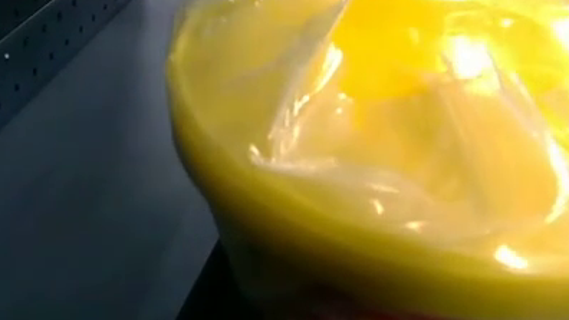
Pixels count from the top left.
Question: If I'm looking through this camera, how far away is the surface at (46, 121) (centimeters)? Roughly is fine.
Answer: 40

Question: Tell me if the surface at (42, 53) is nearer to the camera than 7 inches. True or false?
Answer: false

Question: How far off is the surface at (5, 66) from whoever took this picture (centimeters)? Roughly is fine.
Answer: 38

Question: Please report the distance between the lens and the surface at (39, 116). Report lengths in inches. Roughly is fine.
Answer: 16

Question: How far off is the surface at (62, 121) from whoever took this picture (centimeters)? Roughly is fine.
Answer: 40

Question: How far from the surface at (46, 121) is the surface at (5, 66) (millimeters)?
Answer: 47

